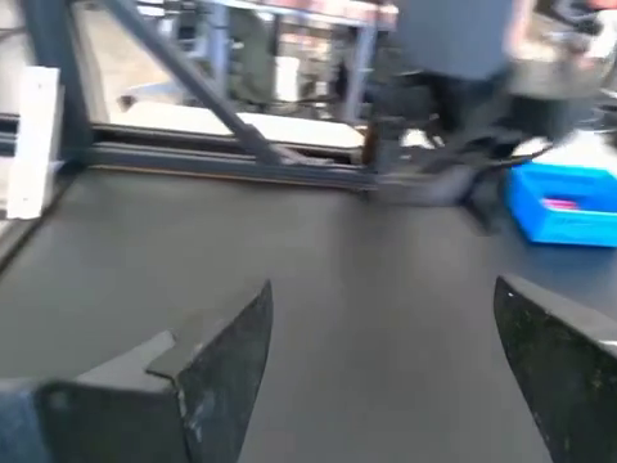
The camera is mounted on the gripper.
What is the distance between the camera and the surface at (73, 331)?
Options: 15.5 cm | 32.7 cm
32.7 cm
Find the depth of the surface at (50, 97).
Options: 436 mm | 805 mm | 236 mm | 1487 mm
436 mm
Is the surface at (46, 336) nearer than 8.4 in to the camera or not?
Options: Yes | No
No
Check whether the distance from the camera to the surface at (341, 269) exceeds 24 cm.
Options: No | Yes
Yes
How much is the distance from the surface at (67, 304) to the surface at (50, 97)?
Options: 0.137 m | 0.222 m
0.222 m
